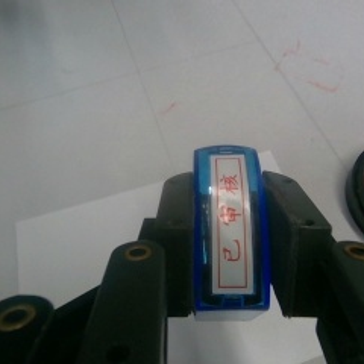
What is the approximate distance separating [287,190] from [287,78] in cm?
15.5

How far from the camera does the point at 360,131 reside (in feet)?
0.636

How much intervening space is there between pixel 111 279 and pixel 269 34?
23.5 centimetres

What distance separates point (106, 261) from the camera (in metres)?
0.168

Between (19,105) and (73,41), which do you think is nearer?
(19,105)

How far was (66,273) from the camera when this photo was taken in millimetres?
167

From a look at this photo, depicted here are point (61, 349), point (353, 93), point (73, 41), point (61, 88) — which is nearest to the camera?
point (61, 349)

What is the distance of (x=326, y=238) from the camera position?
0.072 metres

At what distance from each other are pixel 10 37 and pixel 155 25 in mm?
114

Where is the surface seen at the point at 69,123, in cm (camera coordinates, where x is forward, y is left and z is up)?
(21.5, 7.2, 3.7)

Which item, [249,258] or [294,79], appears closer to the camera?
[249,258]

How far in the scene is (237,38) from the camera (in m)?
0.242

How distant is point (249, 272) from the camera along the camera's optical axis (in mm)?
84

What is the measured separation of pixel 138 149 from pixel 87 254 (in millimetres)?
67

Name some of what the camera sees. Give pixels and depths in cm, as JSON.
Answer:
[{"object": "blue stamp", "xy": [231, 234], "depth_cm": 8.7}]

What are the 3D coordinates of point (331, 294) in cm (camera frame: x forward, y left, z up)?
(6.9, -3.2, -2.4)

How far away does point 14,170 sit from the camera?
0.200 m

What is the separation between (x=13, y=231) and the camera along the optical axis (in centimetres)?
18.1
